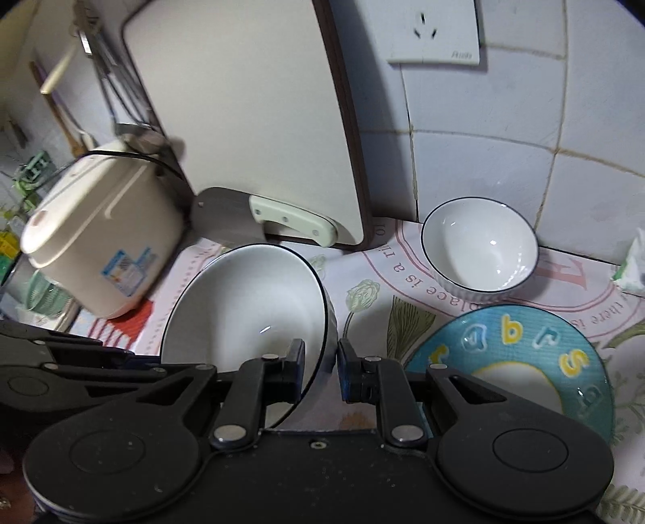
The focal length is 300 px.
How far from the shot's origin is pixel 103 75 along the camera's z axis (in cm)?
27.9

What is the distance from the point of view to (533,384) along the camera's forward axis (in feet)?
0.64

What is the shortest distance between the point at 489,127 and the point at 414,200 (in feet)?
0.44

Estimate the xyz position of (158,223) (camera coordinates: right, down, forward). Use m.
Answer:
(-0.247, -0.085, 0.413)

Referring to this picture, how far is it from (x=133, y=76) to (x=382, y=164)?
375mm

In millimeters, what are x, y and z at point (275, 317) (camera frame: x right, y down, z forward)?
(-27, 24, 188)

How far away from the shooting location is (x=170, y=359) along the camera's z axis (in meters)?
0.16

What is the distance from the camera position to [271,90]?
0.785 feet

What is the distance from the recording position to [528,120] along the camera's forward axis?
0.19 m

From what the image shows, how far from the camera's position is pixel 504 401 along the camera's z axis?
0.208 feet

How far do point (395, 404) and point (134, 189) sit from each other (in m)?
0.43

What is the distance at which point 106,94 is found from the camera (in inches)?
13.56

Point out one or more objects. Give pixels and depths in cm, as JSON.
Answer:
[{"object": "blue plate", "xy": [520, 363], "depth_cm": 20.7}, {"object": "small bowl", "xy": [480, 250], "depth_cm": 28.7}]

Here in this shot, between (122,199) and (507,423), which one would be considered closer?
(507,423)

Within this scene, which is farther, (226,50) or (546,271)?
(546,271)

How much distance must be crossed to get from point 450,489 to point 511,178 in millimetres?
306

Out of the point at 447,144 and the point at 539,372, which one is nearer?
the point at 539,372

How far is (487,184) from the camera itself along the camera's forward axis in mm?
270
